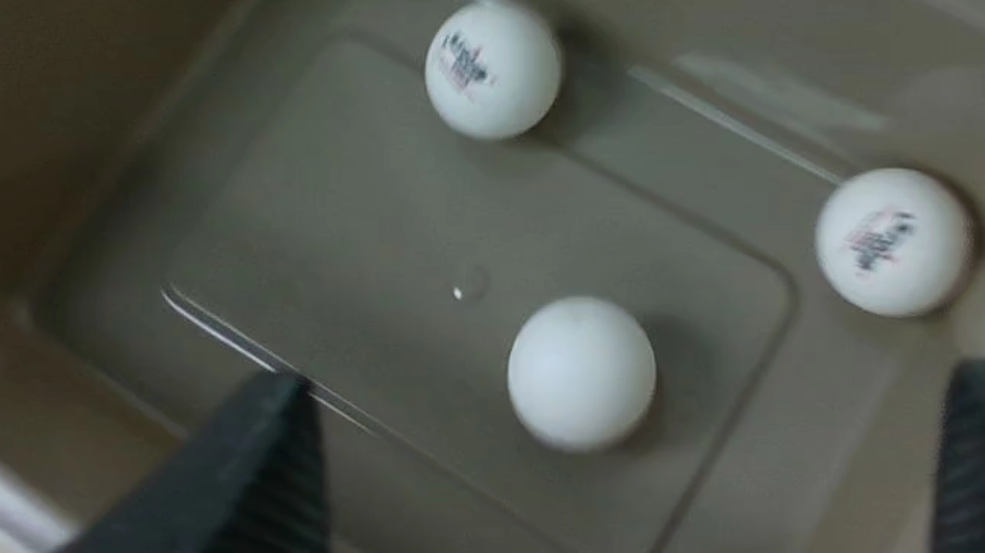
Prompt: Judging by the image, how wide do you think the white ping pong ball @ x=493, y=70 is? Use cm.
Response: 3.8

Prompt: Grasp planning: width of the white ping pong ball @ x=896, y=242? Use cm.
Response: 4.0

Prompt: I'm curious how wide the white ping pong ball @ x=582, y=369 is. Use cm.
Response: 3.9

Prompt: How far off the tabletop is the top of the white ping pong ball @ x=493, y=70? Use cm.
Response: 4.2

